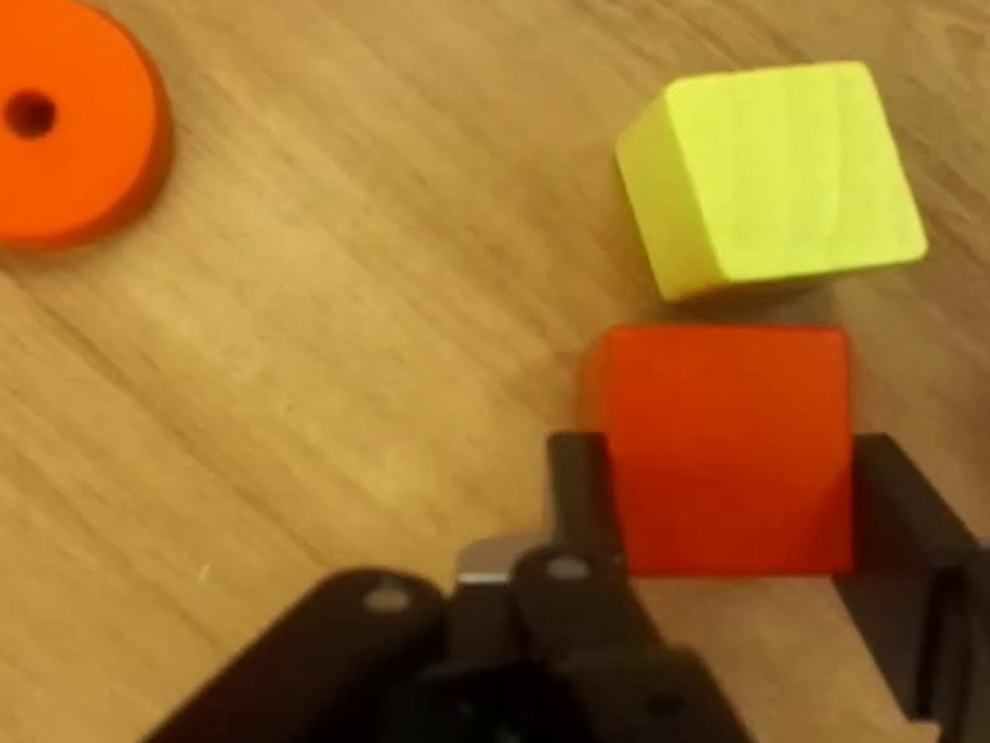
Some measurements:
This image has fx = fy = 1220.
Operator: The gripper's maximum opening is 0.6 inches. Is the orange block @ (711, 401) narrow enough to go between the fingers? True or false?
Robot: False.
Operator: To land on the yellow block @ (769, 196), should the orange block @ (711, 401) move up or down on screen?
Robot: Up.
Operator: hey, quick one: which side does the yellow block @ (769, 196) need to scoot toward to be centred horizontally in the picture?
Robot: Left.
